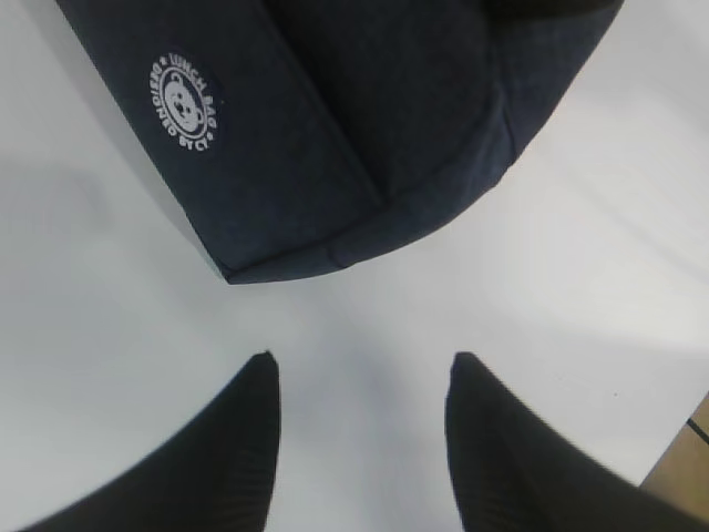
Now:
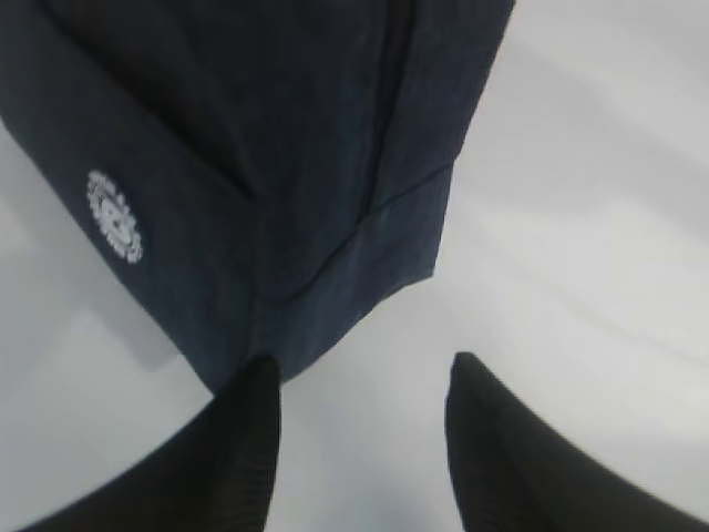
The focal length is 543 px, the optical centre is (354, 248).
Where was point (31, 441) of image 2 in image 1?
[36, 265]
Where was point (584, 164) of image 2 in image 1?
[624, 78]
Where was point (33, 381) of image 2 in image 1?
[40, 205]
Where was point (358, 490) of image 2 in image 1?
[362, 358]
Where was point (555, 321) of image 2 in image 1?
[568, 231]
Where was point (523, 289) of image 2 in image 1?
[544, 195]
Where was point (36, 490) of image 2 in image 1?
[40, 315]
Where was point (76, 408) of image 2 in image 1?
[86, 239]
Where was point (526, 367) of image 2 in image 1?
[534, 269]
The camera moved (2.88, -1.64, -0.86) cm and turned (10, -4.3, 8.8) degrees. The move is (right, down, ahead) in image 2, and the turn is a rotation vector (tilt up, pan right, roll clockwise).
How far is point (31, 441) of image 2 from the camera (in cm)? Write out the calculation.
Match in image 1: (36, 265)
Lens distortion: small
With the camera's turn undone = (36, 265) rotated by (-10, 4.3, -8.8) degrees = (94, 404)
Disparity in x = 94 - 31 = 63 px
Pixels from centre = 94 - 354 = -260 px
Depth = (focal length * move right - pixels from centre * move ahead) / disparity = (543 * 2.88 - (-260) * (-0.86)) / 63 = (1563.84 - 223.6) / 63 = 1340.24 / 63 = 21.3 cm
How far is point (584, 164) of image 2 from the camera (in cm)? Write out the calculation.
Match in image 1: (624, 78)
Lens distortion: small
With the camera's turn undone = (624, 78) rotated by (-10, 4.3, -8.8) degrees = (641, 131)
Disparity in x = 641 - 584 = 57 px
Pixels from centre = 641 - 354 = 287 px
Depth = (focal length * move right - pixels from centre * move ahead) / disparity = (543 * 2.88 - 287 * (-0.86)) / 57 = (1563.84 - (-246.82)) / 57 = 1810.66 / 57 = 31.8 cm
